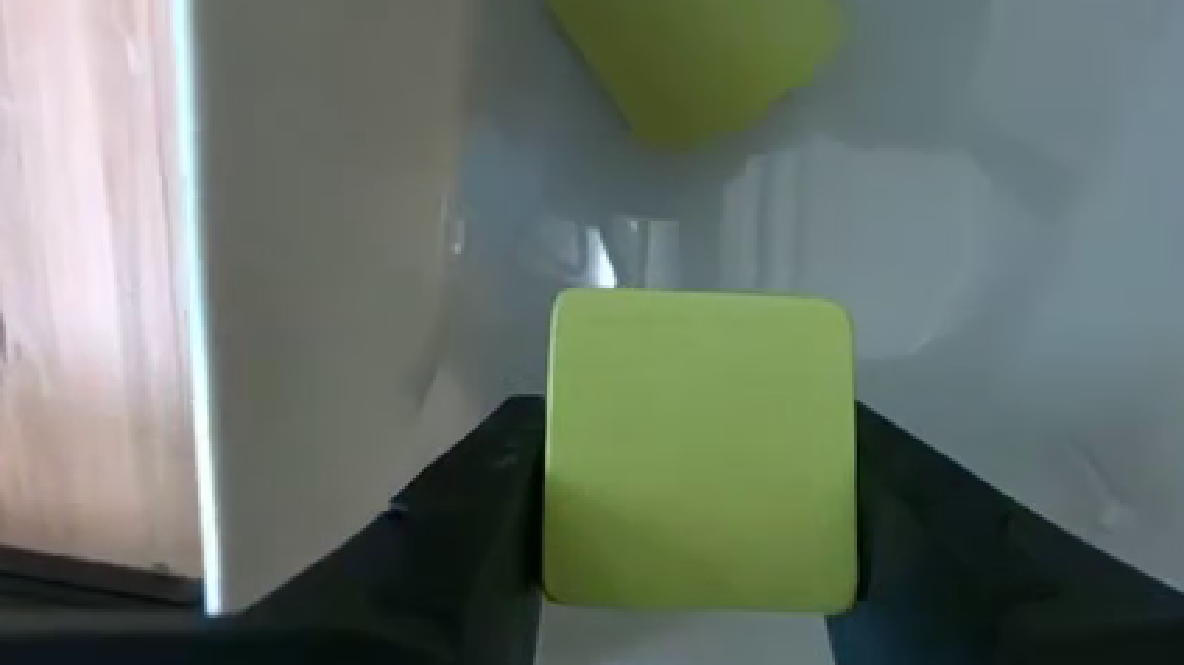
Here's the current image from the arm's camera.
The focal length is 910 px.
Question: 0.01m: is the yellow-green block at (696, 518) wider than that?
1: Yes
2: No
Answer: 1: Yes

